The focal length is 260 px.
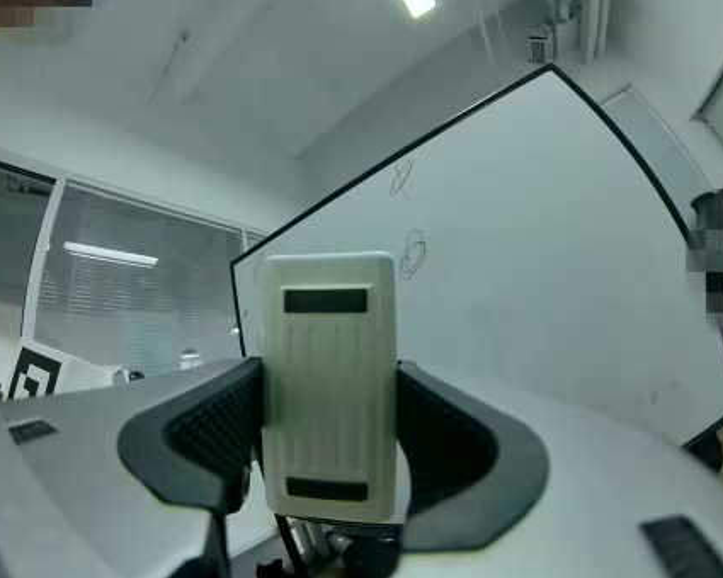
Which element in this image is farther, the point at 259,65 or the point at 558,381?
the point at 259,65

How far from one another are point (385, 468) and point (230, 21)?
7.785 feet

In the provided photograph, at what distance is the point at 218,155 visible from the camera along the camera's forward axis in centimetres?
180.9

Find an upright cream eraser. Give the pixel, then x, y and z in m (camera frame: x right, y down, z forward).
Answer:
(330, 383), at (-0.011, 0.036, 0.098)

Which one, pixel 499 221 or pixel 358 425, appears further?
pixel 499 221

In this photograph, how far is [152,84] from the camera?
127.5cm

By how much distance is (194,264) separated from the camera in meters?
1.451

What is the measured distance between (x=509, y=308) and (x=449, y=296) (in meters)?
0.124

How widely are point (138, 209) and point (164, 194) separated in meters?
0.233

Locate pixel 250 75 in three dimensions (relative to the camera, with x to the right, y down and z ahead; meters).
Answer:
(-0.978, -1.886, 1.673)

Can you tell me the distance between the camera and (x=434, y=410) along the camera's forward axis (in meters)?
0.078

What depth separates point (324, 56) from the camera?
1.742 meters

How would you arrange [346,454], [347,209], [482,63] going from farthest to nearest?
[482,63] → [347,209] → [346,454]

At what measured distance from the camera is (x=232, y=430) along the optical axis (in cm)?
7.5

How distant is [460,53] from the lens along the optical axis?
1921 millimetres

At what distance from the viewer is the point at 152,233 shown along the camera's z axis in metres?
1.227

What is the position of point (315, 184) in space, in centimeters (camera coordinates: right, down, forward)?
(-53.1, -121.5, 279.2)

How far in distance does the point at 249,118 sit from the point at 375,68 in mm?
1420
